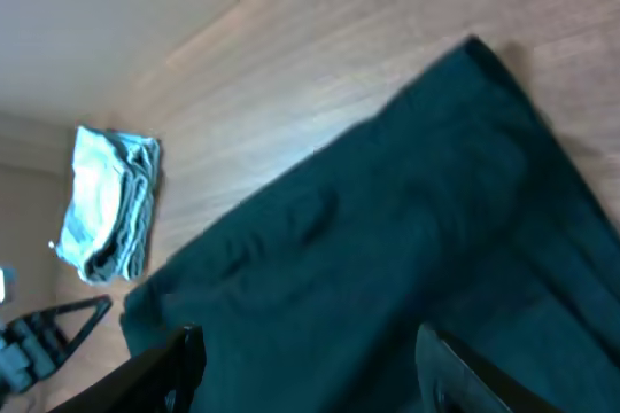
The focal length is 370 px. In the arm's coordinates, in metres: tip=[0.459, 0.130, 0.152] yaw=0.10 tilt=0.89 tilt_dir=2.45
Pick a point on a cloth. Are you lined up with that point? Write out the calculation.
Cloth: at (405, 231)
Where the gripper would land if lowered vertically: (490, 300)
Offset right in the image ≈ -0.048 m
Offset up in the image ≈ 0.042 m
Image right, in the arm's axes = (cos(yaw), sin(yaw)) = (cos(0.10), sin(0.10)) = (0.995, 0.100)
Image up, in the arm's axes = (-sin(yaw), cos(yaw)) = (-0.100, 0.995)
Move = offset right × image right + offset up × image up = -0.048 × (0.995, 0.100) + 0.042 × (-0.100, 0.995) = (-0.052, 0.037) m
New position = tip + move = (0.459, 0.130) + (-0.052, 0.037) = (0.407, 0.167) m
Distance to move = √((-0.052)² + 0.037²) = 0.064 m
Lined up (within 0.02 m)? 0.064 ≥ 0.02, so no
